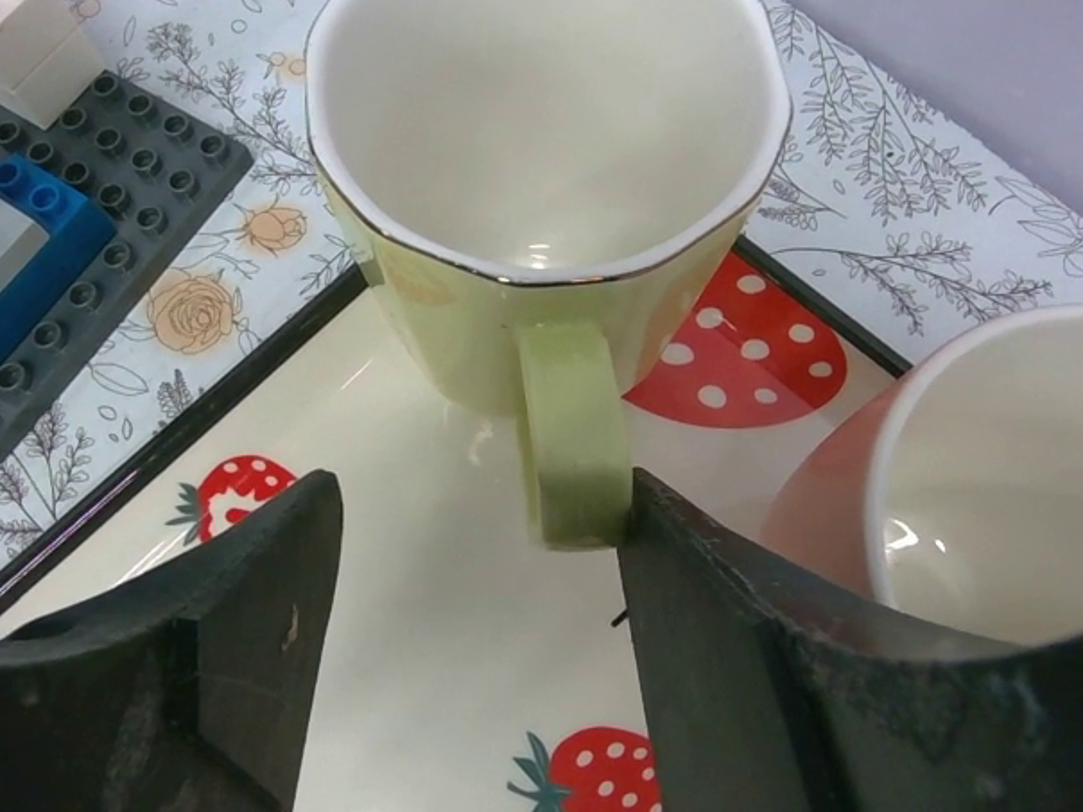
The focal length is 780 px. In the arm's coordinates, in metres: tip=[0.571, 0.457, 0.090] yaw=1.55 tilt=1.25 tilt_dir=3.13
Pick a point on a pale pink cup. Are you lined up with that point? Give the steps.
Pale pink cup: at (1008, 502)
Going straight down, the gripper lands at: (487, 552)
Error right in the picture: about 0.121 m
Error up in the picture: about 0.003 m
Picture right, in the arm's axes = (cos(yaw), sin(yaw)) = (cos(1.55), sin(1.55)) = (0.021, 1.000)
Picture up, in the arm's axes = (-sin(yaw), cos(yaw)) = (-1.000, 0.021)
Move = error right * picture right + error up * picture up = 0.121 * (0.021, 1.000) + 0.003 * (-1.000, 0.021) = (0.000, 0.121) m
New position = tip + move = (0.571, 0.457) + (0.000, 0.121) = (0.571, 0.578) m
Length of the move = sqrt(0.000^2 + 0.121^2) = 0.121 m
Lined up (within 0.02 m)? 0.121 >= 0.02, so no
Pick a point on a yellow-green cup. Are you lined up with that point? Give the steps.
Yellow-green cup: at (549, 95)
Going straight down, the gripper lands at: (487, 552)
Error right in the picture: about 0.016 m
Error up in the picture: about 0.082 m
Picture right, in the arm's axes = (cos(yaw), sin(yaw)) = (cos(1.55), sin(1.55)) = (0.021, 1.000)
Picture up, in the arm's axes = (-sin(yaw), cos(yaw)) = (-1.000, 0.021)
Move = error right * picture right + error up * picture up = 0.016 * (0.021, 1.000) + 0.082 * (-1.000, 0.021) = (-0.082, 0.018) m
New position = tip + move = (0.571, 0.457) + (-0.082, 0.018) = (0.489, 0.475) m
Length of the move = sqrt((-0.082)^2 + 0.018^2) = 0.084 m
Lined up (within 0.02 m)? 0.084 >= 0.02, so no
